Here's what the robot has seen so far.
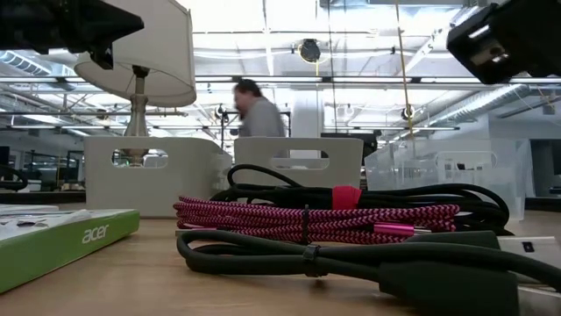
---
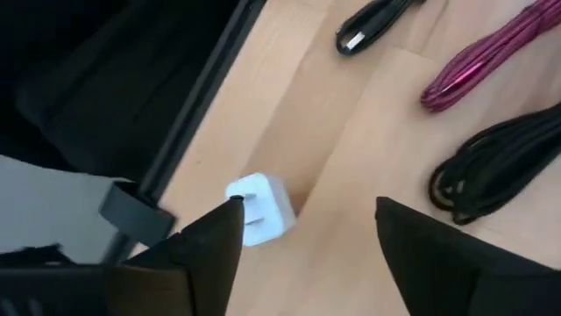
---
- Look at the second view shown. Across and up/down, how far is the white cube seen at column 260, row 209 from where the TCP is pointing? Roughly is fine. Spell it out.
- left: two centimetres / down: two centimetres
